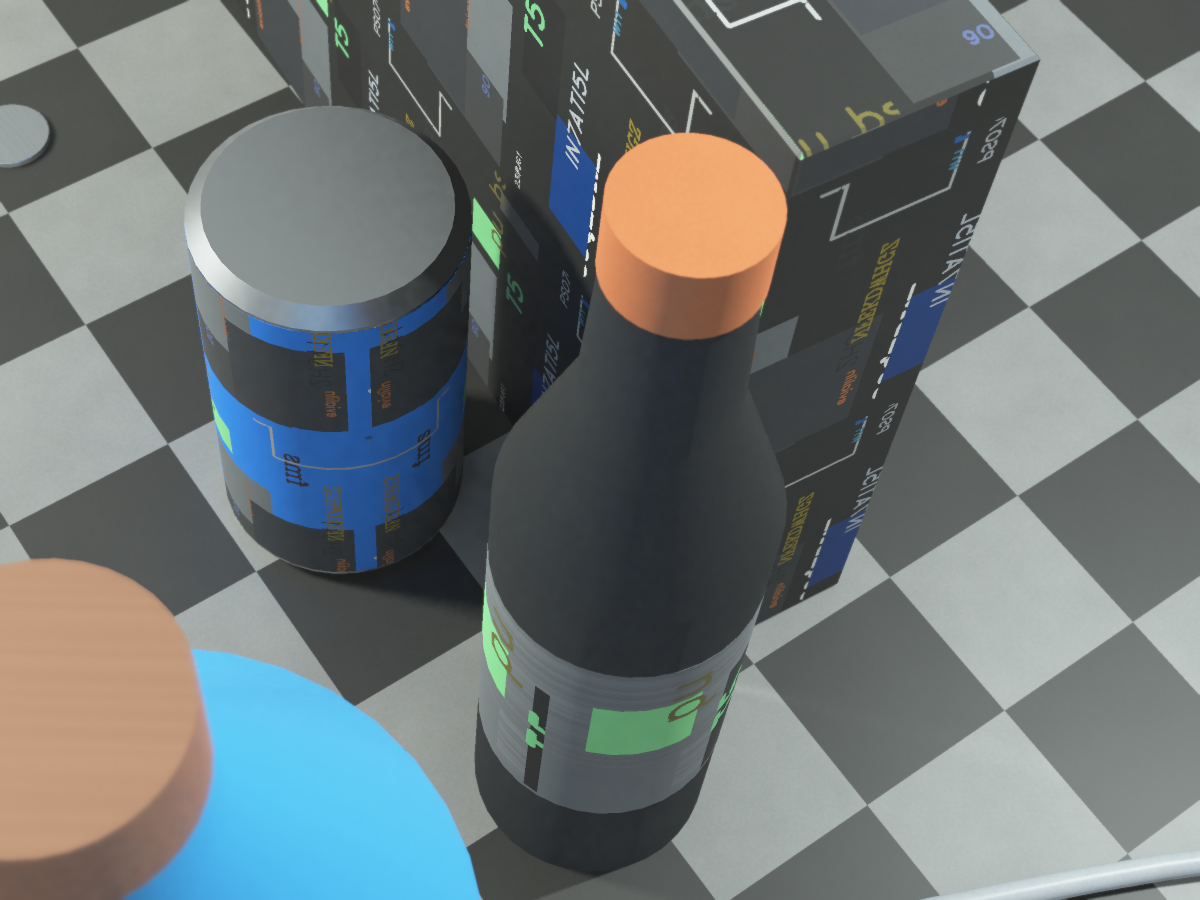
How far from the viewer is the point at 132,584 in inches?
7.37

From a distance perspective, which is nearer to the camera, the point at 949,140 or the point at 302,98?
the point at 949,140

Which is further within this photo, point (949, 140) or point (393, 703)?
point (393, 703)

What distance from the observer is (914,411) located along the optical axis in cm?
58.2

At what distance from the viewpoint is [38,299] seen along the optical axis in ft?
1.90

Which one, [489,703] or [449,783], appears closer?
[489,703]

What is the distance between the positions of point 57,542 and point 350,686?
9.1 centimetres

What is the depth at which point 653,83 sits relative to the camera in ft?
1.29

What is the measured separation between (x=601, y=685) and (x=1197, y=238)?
0.31m

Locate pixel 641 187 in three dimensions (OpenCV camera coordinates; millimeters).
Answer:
(7, -43, 321)

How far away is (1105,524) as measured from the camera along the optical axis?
567 millimetres

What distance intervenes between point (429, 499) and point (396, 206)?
0.321 feet

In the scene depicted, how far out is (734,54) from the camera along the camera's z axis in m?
0.36

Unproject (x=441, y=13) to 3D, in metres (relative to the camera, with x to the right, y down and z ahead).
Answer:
(-0.039, -0.107, 0.482)

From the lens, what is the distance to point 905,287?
419 millimetres

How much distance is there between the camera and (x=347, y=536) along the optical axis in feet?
1.70

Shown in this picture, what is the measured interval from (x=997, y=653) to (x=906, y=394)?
0.11m

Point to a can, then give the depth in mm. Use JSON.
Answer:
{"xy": [334, 331], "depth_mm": 438}
